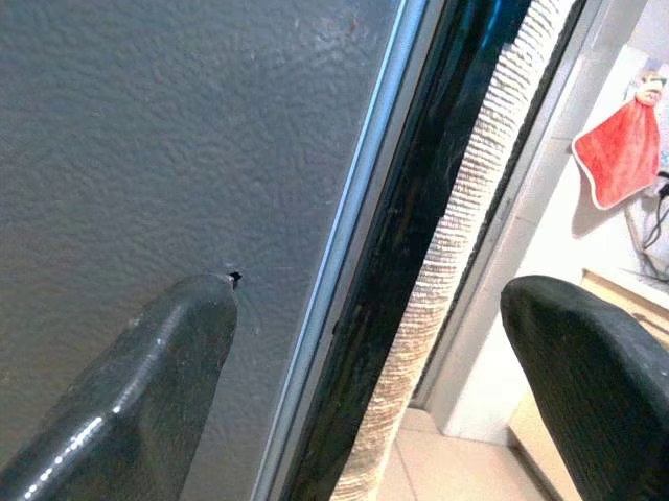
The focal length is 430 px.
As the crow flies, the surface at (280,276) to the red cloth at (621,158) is 1107 mm.
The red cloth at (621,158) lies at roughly 961 mm from the camera.
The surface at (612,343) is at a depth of 65 mm.
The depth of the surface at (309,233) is 108 mm.
